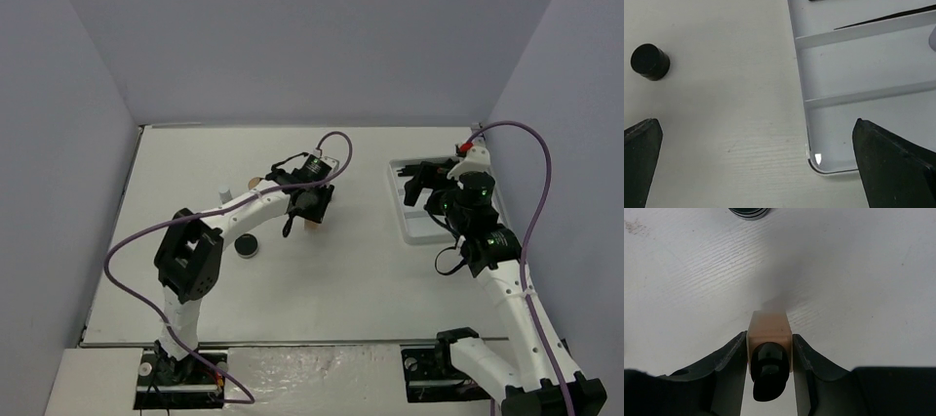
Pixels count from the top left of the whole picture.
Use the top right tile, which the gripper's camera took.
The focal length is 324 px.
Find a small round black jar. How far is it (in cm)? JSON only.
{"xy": [649, 61], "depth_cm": 43.6}
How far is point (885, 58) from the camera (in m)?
0.387
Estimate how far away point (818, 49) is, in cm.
41.2
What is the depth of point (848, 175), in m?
0.359
